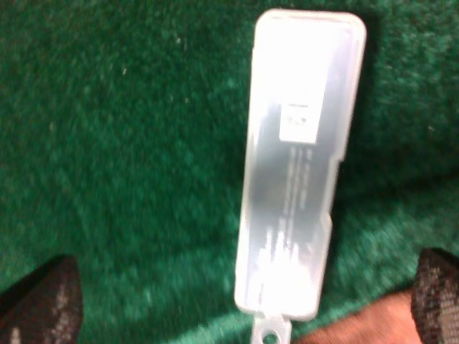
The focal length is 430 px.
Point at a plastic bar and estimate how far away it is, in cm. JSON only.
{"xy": [300, 158], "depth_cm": 15.8}
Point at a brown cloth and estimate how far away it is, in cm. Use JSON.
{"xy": [358, 327], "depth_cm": 19.2}
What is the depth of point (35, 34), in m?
0.173
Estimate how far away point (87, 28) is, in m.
0.169
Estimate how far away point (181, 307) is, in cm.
21.4
